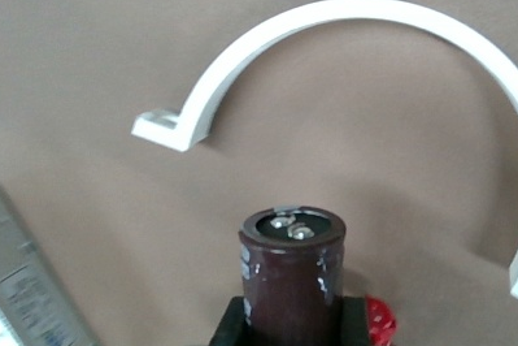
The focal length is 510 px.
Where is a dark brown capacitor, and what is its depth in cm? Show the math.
Pixel: (294, 324)
Endpoints: (247, 323), (340, 323)
Size in the image = 340 - 247 = 93 px
Actual size ≈ 2.7 cm
Depth = focal length · actual size / size in the image = 510 · 2.7 / 93 = 14.8 cm
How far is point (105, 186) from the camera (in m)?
0.254
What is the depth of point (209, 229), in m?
0.250
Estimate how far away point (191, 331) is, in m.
0.266
